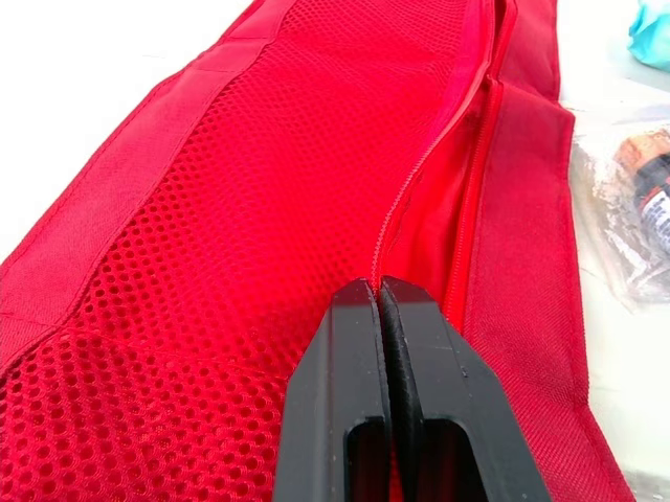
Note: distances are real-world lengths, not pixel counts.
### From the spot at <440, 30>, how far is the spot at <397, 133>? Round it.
0.07 m

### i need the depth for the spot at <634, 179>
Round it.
0.16 m

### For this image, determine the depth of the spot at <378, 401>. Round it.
0.06 m

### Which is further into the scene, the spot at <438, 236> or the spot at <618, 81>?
the spot at <618, 81>

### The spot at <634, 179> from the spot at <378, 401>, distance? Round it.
0.16 m

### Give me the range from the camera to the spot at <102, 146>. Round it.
0.15 m

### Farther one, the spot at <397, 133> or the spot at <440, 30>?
the spot at <440, 30>

